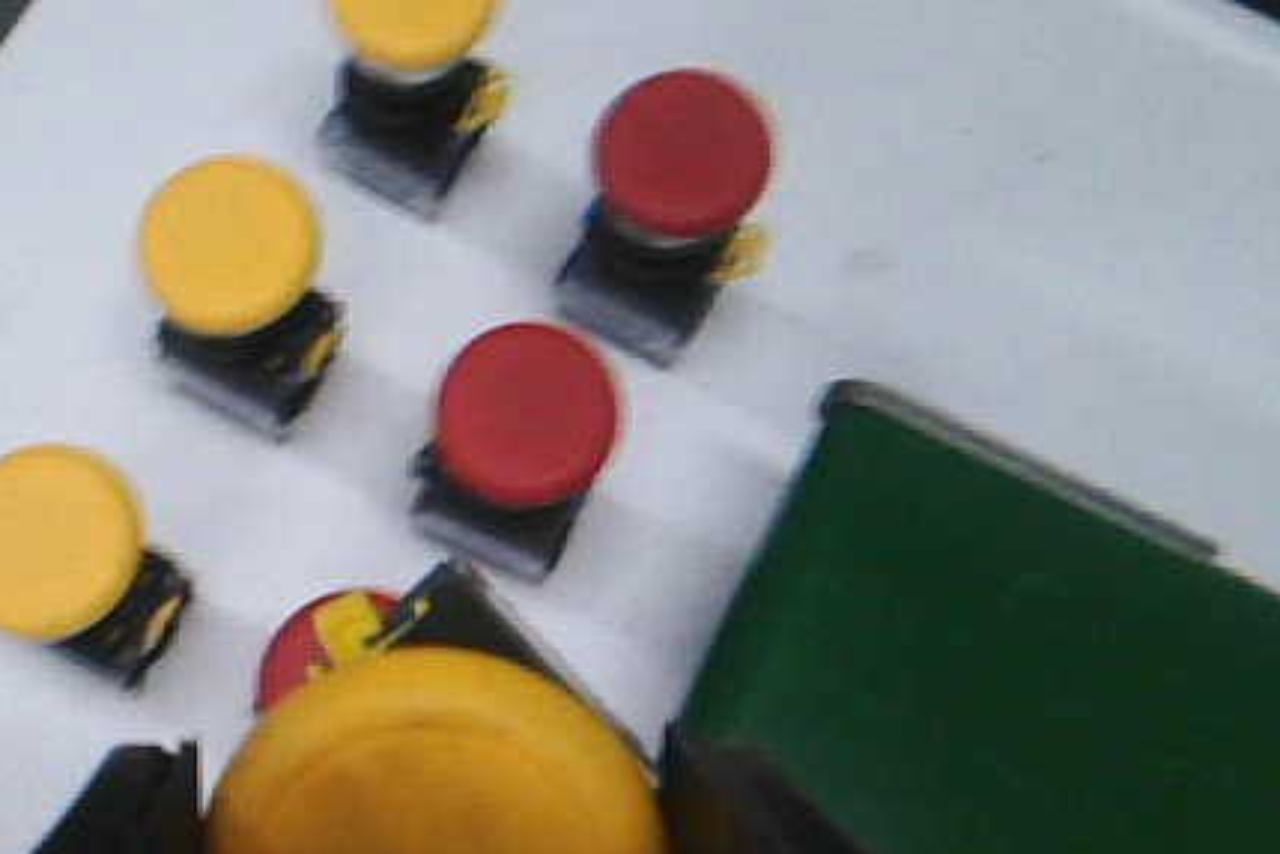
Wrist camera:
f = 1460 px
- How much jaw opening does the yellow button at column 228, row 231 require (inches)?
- 1.4 inches
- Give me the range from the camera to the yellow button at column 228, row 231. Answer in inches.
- 11.9 inches
